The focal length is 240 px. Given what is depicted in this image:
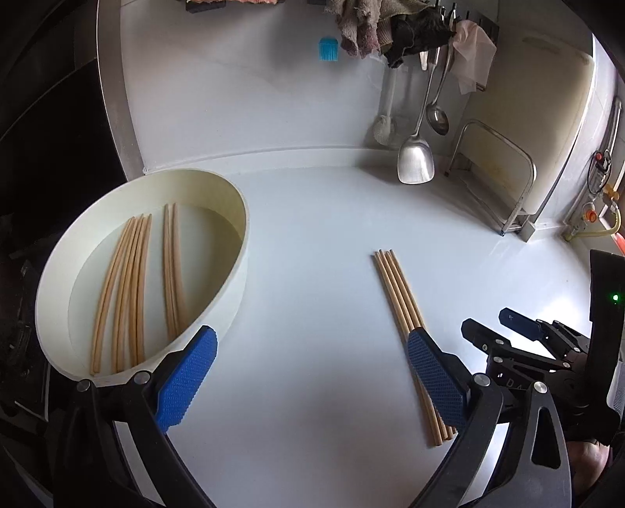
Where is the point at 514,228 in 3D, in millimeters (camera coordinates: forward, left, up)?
(354, -406, 68)

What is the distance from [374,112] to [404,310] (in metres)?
0.38

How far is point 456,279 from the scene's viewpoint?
11.32 inches

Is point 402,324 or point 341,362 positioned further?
point 402,324

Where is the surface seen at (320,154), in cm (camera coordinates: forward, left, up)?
(43.8, -1.5, 20.9)

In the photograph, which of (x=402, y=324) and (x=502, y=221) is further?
(x=502, y=221)

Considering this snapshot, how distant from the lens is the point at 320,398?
7.39 inches

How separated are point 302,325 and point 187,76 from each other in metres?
0.42

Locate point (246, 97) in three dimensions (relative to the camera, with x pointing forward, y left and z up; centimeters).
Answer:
(32.9, 11.3, 28.0)

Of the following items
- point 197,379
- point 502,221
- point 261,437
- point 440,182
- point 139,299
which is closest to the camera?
point 197,379

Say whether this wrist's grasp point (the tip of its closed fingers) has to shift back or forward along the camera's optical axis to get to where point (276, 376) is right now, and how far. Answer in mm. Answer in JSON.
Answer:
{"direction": "forward", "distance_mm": 69}

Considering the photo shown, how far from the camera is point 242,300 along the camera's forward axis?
9.82 inches

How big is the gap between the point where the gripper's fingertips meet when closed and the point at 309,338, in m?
0.10

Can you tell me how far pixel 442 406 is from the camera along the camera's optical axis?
0.07m

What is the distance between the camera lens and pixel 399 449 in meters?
0.15

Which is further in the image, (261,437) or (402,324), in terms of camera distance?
(402,324)

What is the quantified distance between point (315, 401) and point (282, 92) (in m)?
0.44

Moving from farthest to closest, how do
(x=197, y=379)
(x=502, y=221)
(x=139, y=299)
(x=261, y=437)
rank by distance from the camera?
1. (x=502, y=221)
2. (x=139, y=299)
3. (x=261, y=437)
4. (x=197, y=379)

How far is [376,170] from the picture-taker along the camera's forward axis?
464mm

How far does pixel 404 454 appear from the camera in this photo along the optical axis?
150 millimetres

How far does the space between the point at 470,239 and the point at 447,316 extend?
0.18 metres

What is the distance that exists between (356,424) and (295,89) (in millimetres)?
475

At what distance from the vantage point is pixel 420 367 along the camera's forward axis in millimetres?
93

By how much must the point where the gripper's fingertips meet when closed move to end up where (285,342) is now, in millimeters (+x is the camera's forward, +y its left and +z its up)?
(92, 26, -44)

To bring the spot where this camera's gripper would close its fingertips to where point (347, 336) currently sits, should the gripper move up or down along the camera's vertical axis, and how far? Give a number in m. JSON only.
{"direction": "down", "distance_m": 0.040}

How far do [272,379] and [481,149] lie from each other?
1.825 feet

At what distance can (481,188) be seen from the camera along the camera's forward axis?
0.43 metres
